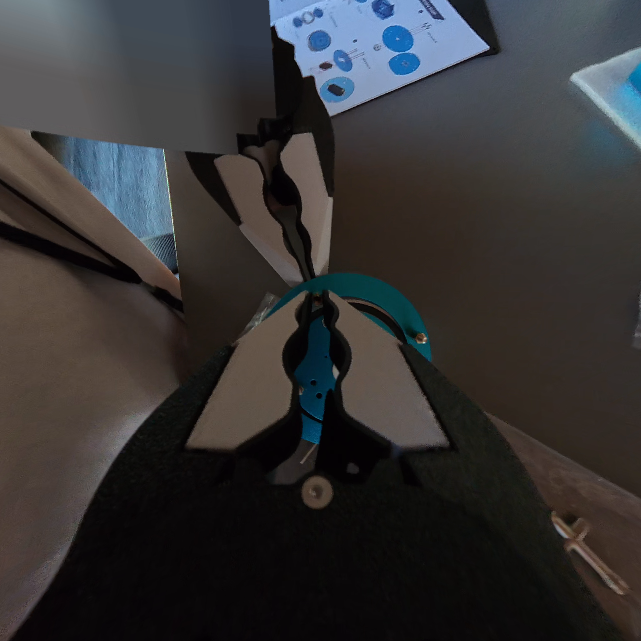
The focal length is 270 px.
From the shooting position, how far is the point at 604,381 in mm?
188

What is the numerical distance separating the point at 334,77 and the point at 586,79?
0.827 feet

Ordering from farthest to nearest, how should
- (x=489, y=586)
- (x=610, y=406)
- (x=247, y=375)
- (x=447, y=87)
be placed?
(x=447, y=87) → (x=610, y=406) → (x=247, y=375) → (x=489, y=586)

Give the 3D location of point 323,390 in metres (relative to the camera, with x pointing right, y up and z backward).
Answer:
(0.002, -0.047, -0.180)

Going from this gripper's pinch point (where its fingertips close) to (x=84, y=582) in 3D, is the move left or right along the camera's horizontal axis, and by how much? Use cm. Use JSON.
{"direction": "left", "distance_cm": 3.8}

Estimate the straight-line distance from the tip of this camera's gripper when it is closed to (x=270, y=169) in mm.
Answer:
104

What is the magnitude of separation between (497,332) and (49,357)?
0.296m

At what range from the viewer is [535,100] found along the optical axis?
266 millimetres

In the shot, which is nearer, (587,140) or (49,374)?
(49,374)

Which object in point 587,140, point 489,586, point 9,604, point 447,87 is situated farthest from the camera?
point 447,87

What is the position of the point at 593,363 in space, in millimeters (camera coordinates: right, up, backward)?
(195, -31, -192)

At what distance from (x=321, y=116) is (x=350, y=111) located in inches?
6.86

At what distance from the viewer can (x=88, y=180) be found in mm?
1479

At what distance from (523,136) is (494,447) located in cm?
32.1

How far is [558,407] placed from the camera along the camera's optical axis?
0.615 feet

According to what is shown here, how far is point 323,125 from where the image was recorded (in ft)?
0.552

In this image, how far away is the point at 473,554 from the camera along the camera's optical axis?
4.4 centimetres

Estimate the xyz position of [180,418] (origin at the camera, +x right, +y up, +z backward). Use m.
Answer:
(-0.036, -0.026, -0.070)

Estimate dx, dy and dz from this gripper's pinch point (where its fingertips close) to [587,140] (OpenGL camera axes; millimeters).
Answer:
(243, 148, -92)

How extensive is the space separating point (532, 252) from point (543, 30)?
0.898ft

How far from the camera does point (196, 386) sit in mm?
79

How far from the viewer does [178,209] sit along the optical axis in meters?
0.298

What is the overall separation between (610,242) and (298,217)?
24.9 centimetres

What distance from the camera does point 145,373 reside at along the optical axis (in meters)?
0.204

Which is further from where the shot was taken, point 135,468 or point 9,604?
point 9,604

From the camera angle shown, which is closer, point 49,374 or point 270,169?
point 49,374

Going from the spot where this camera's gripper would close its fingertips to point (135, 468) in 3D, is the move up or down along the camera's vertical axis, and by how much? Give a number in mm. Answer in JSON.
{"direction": "down", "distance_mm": 48}
